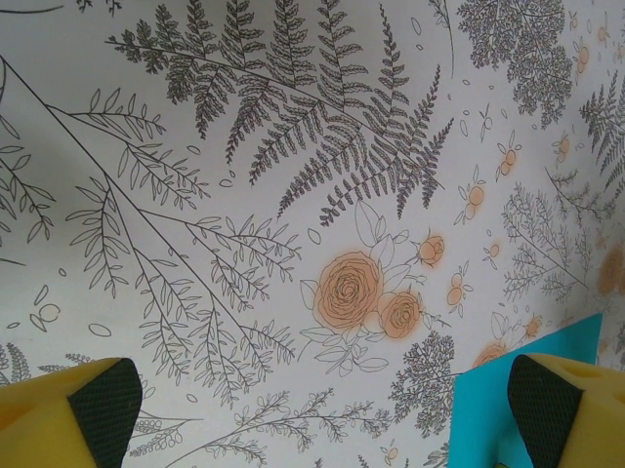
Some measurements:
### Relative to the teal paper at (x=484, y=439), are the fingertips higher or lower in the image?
higher

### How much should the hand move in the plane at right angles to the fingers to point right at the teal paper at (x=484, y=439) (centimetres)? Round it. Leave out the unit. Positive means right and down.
[+12, +19]

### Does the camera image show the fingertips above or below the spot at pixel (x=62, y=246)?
below

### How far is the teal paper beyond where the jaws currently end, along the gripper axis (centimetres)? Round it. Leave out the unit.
12

